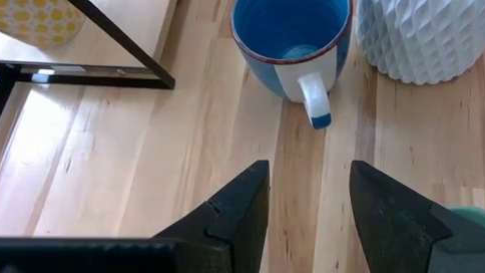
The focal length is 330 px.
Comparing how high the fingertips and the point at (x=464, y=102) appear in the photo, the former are lower.
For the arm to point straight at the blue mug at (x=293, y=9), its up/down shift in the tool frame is 0.05 m up.
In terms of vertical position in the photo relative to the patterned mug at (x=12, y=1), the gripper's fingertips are further down.
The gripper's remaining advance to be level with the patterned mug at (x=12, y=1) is 0.17 m.
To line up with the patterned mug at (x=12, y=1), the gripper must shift left.
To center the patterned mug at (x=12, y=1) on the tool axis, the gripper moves 0.23 m to the left and 0.06 m up.
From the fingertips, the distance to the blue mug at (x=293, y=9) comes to 0.20 m.
